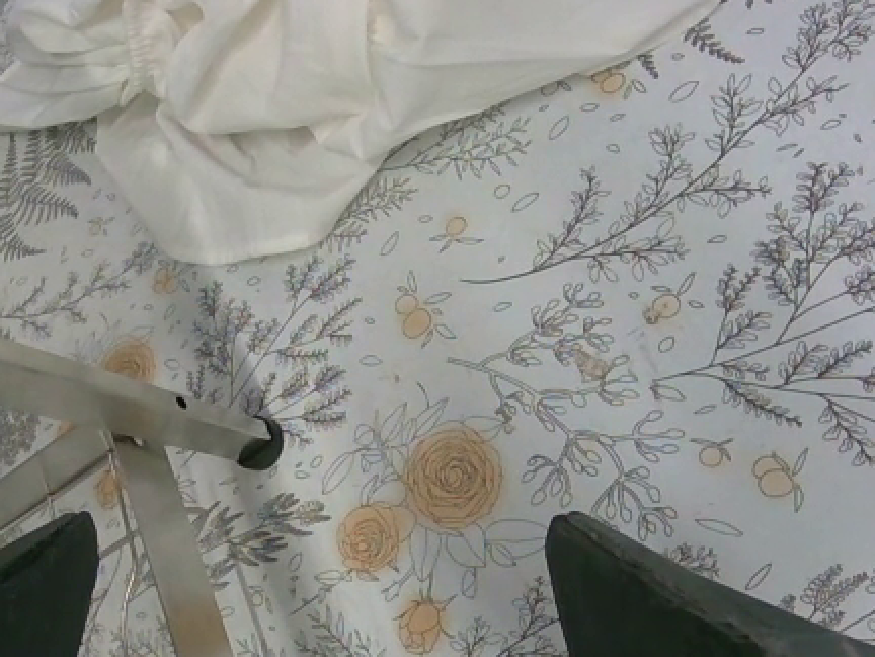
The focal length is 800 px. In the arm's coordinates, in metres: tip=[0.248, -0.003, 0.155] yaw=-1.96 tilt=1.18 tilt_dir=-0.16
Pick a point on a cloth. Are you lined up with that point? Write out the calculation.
Cloth: at (250, 67)
Where the gripper would land if lowered straight down: (543, 577)
Error right in the picture ≈ -0.099 m
Error up in the picture ≈ 0.219 m
Picture right, in the arm's axes = (cos(yaw), sin(yaw)) = (cos(-1.96), sin(-1.96)) = (-0.379, -0.925)
Picture up, in the arm's axes = (-sin(yaw), cos(yaw)) = (0.925, -0.379)
Move = error right × picture right + error up × picture up = -0.099 × (-0.379, -0.925) + 0.219 × (0.925, -0.379) = (0.240, 0.009) m
Target = tip + move = (0.248, -0.003) + (0.240, 0.009) = (0.488, 0.006) m
Length of the move = √(0.240² + 0.009²) = 0.240 m
Lined up (within 0.02 m)? 0.240 ≥ 0.02, so no
